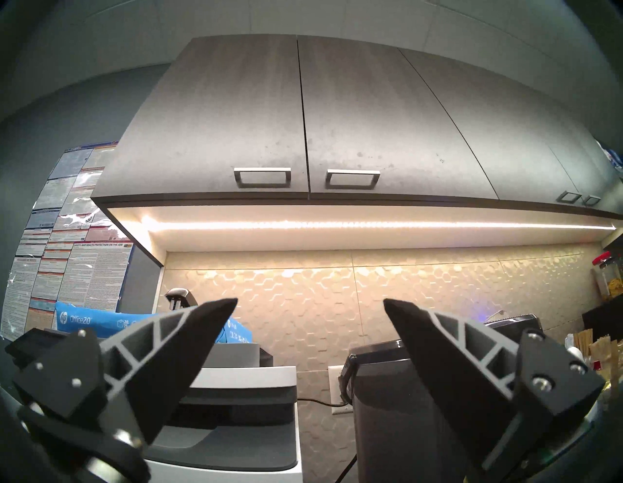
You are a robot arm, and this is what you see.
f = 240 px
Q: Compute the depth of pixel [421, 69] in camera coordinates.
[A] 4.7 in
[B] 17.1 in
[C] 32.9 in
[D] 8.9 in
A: C
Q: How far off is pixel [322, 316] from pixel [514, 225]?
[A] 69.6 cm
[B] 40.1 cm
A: A
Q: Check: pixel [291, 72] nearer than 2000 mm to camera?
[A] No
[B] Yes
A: B
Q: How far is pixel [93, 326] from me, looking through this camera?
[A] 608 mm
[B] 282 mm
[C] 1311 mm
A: B
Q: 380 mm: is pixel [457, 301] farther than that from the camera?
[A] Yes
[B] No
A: A
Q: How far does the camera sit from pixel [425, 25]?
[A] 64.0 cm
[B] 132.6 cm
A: B
